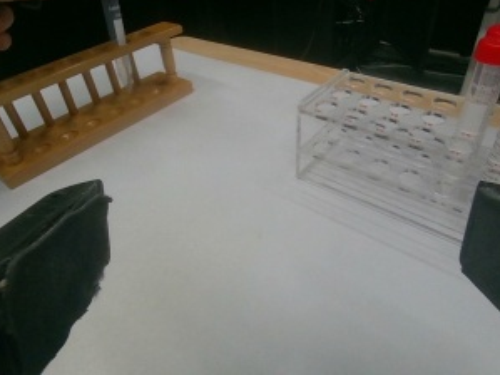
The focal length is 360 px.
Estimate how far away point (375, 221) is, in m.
0.276
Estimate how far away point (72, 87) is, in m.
0.520
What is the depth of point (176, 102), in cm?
45.9
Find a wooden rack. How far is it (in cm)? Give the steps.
Pixel: (22, 156)
Endpoints: (64, 59), (95, 143)
Size in the image = sqrt((95 - 64)^2 + (143 - 59)^2) = 90 px
True size: about 8.8 cm
Distance = focal length * true size / size in the image = 360 * 8.8 / 90 = 35.2 cm
